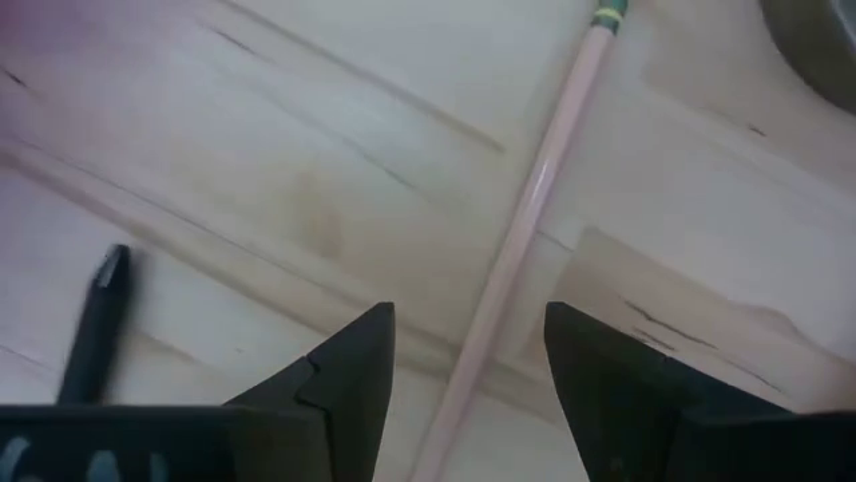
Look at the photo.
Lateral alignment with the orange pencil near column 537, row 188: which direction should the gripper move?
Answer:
right
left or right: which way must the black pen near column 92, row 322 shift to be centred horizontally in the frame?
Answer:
right
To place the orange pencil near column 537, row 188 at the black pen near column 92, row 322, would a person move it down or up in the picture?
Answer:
down
